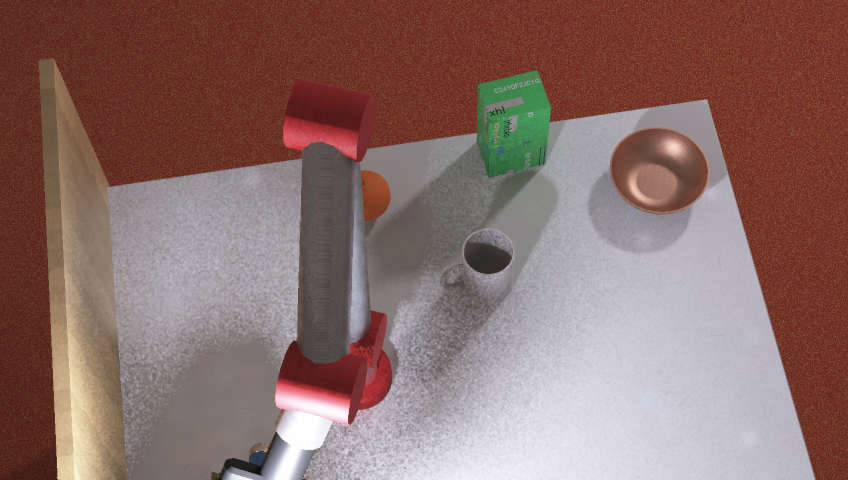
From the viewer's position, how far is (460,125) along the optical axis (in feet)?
10.753

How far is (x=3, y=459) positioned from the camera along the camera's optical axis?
295.3 cm

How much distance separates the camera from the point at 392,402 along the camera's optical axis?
2149mm

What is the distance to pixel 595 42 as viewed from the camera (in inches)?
132.60

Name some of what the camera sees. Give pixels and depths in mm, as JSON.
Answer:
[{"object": "box", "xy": [512, 123], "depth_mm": 2185}, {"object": "mug", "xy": [483, 265], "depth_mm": 2241}]

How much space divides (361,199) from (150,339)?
0.615m

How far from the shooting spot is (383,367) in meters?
2.137

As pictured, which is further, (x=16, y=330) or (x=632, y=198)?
(x=16, y=330)

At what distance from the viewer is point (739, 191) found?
3.186 metres

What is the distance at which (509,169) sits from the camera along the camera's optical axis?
2.306 meters

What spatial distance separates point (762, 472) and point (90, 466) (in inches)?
36.23

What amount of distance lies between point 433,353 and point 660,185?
0.445 meters

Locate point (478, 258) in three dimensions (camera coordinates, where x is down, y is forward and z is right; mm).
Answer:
(28, 2238, 82)

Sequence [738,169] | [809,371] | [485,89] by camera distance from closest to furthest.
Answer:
1. [485,89]
2. [809,371]
3. [738,169]

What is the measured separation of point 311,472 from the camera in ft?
6.905

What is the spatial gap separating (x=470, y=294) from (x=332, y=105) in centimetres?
70.0

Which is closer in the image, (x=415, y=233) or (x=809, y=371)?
(x=415, y=233)

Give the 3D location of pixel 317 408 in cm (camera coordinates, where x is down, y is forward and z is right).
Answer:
(17.9, 158.2, -11.3)
